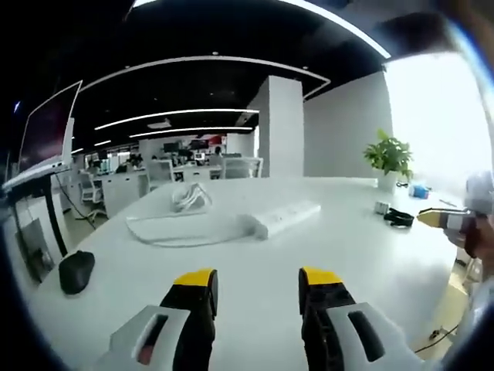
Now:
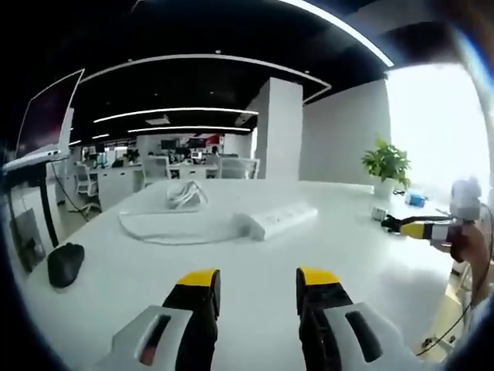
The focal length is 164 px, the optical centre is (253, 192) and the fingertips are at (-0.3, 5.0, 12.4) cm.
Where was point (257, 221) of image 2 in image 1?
[259, 220]
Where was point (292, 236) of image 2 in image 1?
[296, 233]
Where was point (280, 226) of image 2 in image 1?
[283, 224]
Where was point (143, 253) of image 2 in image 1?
[152, 256]
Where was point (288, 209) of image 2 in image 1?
[292, 207]
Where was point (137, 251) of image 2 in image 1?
[146, 255]
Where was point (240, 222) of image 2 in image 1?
[244, 222]
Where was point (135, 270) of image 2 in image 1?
[144, 273]
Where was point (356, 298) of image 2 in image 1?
[359, 298]
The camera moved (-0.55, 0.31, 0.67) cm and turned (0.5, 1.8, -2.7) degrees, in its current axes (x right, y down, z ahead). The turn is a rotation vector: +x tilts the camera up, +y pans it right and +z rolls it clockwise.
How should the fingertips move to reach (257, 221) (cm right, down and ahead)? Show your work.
Match in image 1: (259, 220)
Lens distortion: small
Corrected for the turn = (259, 220) rotated by (-0.5, -1.8, 2.7) degrees = (252, 222)
Parallax in x = 252 - 257 = -5 px, too small to triangulate
Depth ~ 29.1 cm
Right of the camera = (x - centre x) * depth / focal length = (257 - 253) * 29.1 / 164 = 0.7 cm
Down from the camera = (y - centre y) * depth / focal length = (221 - 192) * 29.1 / 164 = 5.1 cm
From the fingertips = (right, down, depth) - fingertips = (0.7, 5.1, 29.1) - (-0.3, 5.0, 12.4) = (1.0, 0.1, 16.7) cm
Between the fingers? no
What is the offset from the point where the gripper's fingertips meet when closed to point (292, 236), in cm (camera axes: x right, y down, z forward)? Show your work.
Match in image 1: (296, 233)
Lens distortion: small
Corrected for the turn = (296, 233) rotated by (-0.5, -1.8, 2.7) degrees = (289, 236)
Parallax in x = 289 - 292 = -3 px, too small to triangulate
Depth ~ 29.2 cm
Right of the camera ~ 7.3 cm
Down from the camera ~ 8.2 cm
From the fingertips = (right, down, depth) - fingertips = (7.3, 8.2, 29.2) - (-0.3, 5.0, 12.4) = (7.6, 3.2, 16.8) cm
Between the fingers? no
